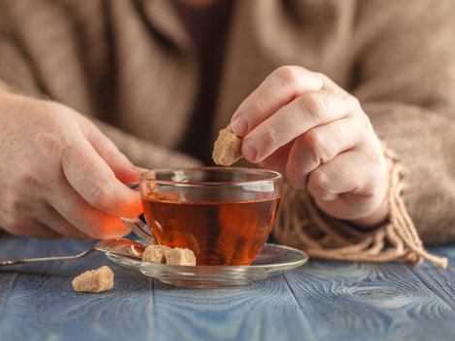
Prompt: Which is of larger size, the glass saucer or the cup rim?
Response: The glass saucer is bigger in reality.

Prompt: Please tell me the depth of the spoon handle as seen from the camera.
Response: Close to 56.9 centimeters.

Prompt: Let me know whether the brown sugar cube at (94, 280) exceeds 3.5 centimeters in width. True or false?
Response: False.

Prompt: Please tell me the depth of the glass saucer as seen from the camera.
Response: 48.8 centimeters.

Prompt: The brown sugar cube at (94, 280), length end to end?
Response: Looks like 2.7 centimeters.

